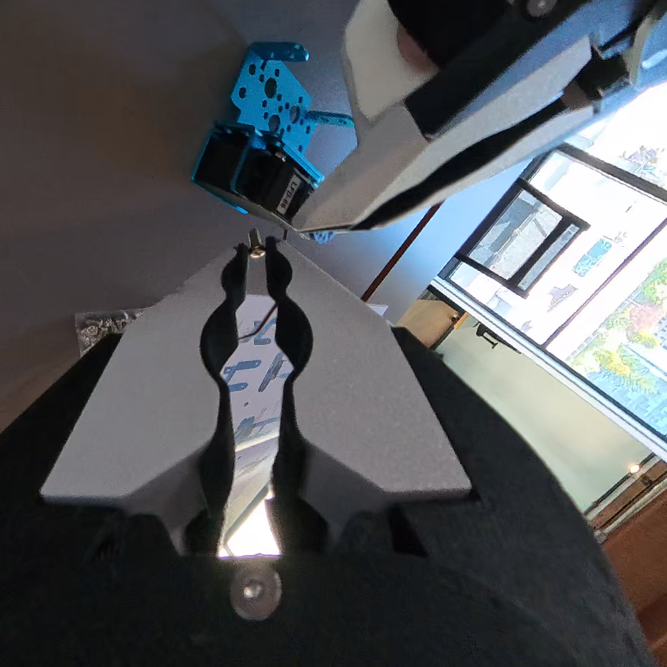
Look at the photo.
Q: Tell me if pixel (461, 218) is farther away than pixel (197, 8).
(1) No (2) Yes
A: 2
Q: What's the depth to pixel (321, 207)?
(1) 3.3 in (2) 6.0 in
A: 2
Q: Kindly provide the distance between pixel (97, 475) and pixel (461, 218).
(1) 72.4 in (2) 37.3 in (3) 9.9 in (4) 19.2 in
A: 4
